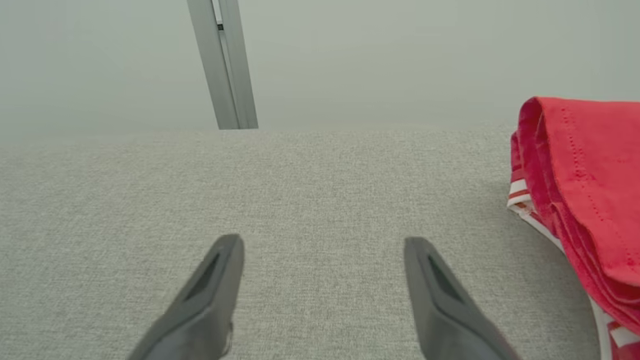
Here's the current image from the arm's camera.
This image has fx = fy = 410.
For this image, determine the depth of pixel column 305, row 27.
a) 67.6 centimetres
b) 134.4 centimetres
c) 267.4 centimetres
a) 67.6 centimetres
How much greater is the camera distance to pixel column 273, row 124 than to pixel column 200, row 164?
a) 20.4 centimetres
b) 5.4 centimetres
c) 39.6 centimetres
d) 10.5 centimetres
c) 39.6 centimetres
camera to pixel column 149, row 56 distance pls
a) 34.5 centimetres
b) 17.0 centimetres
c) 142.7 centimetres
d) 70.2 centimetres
d) 70.2 centimetres
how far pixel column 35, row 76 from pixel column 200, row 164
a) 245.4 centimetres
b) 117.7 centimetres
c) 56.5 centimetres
c) 56.5 centimetres
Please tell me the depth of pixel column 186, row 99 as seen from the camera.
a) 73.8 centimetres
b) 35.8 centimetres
a) 73.8 centimetres
